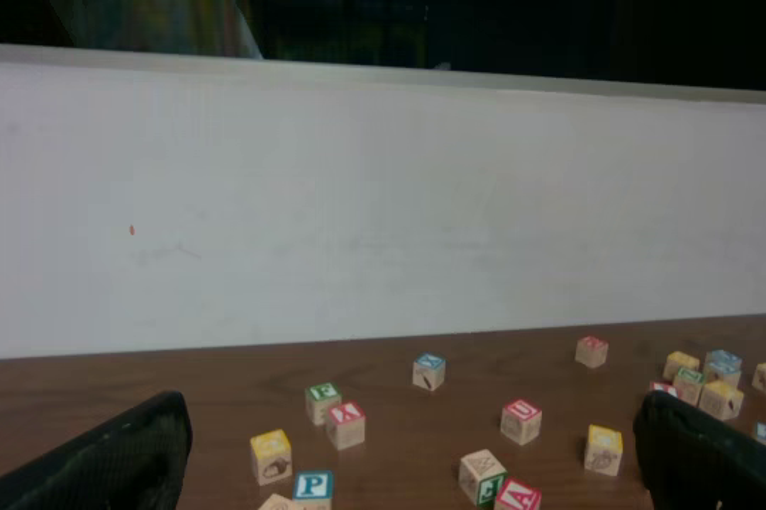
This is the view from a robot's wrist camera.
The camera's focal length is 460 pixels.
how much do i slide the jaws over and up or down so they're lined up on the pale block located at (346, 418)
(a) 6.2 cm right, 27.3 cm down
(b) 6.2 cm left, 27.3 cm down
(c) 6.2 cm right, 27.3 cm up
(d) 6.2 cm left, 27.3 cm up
(b) 6.2 cm left, 27.3 cm down
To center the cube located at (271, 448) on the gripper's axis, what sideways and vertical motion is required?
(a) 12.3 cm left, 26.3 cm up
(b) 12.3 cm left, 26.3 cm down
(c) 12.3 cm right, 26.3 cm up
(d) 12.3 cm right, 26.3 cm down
(b) 12.3 cm left, 26.3 cm down
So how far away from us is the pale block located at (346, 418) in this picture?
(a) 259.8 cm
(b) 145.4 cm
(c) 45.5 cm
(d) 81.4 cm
(c) 45.5 cm
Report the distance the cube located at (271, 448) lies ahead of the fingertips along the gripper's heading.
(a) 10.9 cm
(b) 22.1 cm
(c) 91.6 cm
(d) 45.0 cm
(b) 22.1 cm
